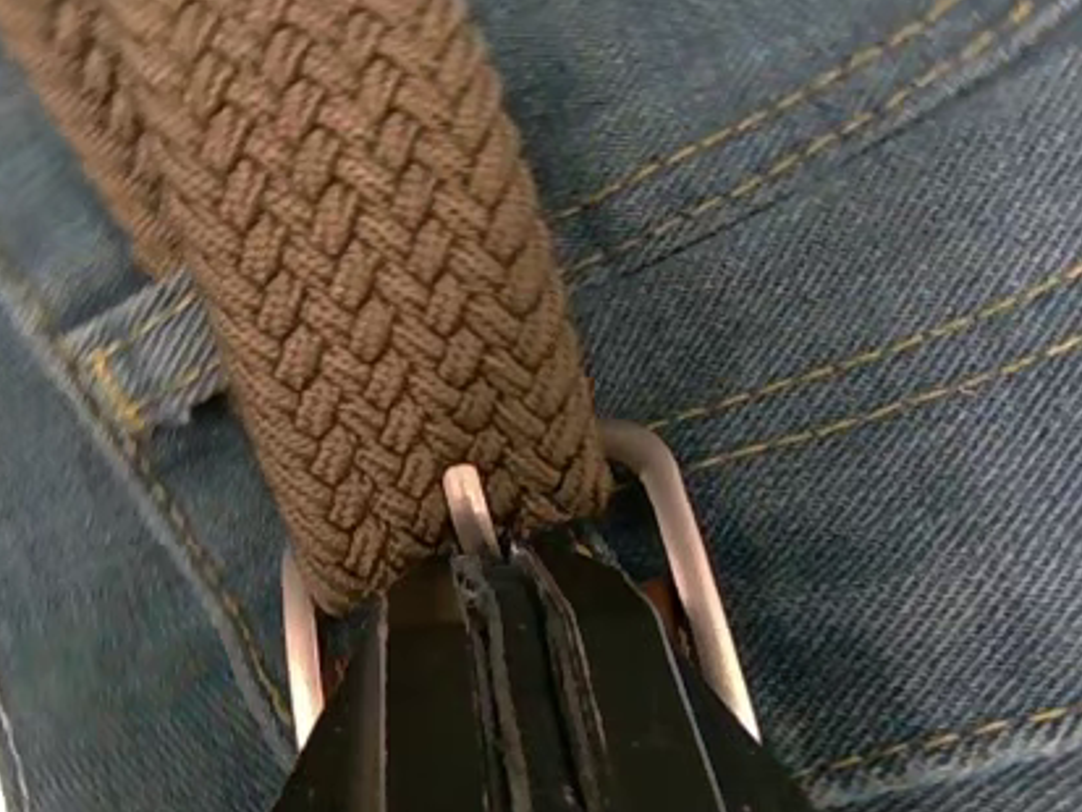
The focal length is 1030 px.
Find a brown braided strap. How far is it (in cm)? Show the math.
Location: (331, 142)
Edge pixels: (185, 258), (515, 131)
Span in the image = √((515 − 185)² + (258 − 131)²) = 354 px
True span ≈ 3.1 cm
Distance = focal length × true span ÷ span in the image = 1030 × 3.1 ÷ 354 = 9.0 cm
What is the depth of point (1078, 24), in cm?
9.6
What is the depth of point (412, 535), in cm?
8.8
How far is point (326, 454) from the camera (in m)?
0.09
